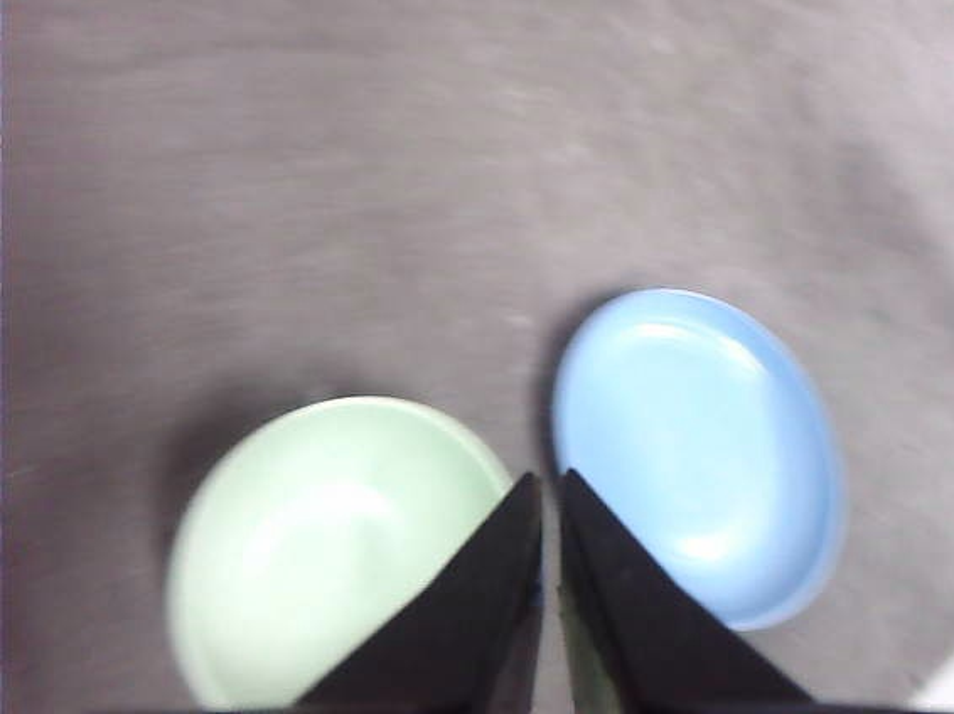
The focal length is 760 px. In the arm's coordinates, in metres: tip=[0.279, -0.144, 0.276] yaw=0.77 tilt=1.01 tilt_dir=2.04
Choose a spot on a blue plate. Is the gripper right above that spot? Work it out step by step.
Blue plate: pixel (700, 445)
Going straight down, the gripper lands at: (296, 693)
Offset right in the image ≈ 0.214 m
Offset up in the image ≈ 0.143 m
Image right, in the arm's axes = (cos(yaw), sin(yaw)) = (cos(0.77), sin(0.77)) = (0.718, 0.696)
Image up, in the arm's axes = (-sin(yaw), cos(yaw)) = (-0.696, 0.718)
Move = offset right × image right + offset up × image up = 0.214 × (0.718, 0.696) + 0.143 × (-0.696, 0.718) = (0.054, 0.252) m
New position = tip + move = (0.279, -0.144) + (0.054, 0.252) = (0.333, 0.108) m
Distance to move = √(0.054² + 0.252²) = 0.258 m
Lined up (within 0.02 m)? 0.258 ≥ 0.02, so no
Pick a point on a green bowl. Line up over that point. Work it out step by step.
Green bowl: pixel (322, 546)
Going straight down, the gripper lands at: (296, 693)
Offset right in the image ≈ 0.000 m
Offset up in the image ≈ 0.059 m
Image right, in the arm's axes = (cos(yaw), sin(yaw)) = (cos(0.77), sin(0.77)) = (0.718, 0.696)
Image up, in the arm's axes = (-sin(yaw), cos(yaw)) = (-0.696, 0.718)
Move = offset right × image right + offset up × image up = 0.000 × (0.718, 0.696) + 0.059 × (-0.696, 0.718) = (-0.041, 0.042) m
New position = tip + move = (0.279, -0.144) + (-0.041, 0.042) = (0.238, -0.102) m
Distance to move = √((-0.041)² + 0.042²) = 0.059 m
Lined up before the move (within 0.02 m)? 0.059 ≥ 0.02, so no
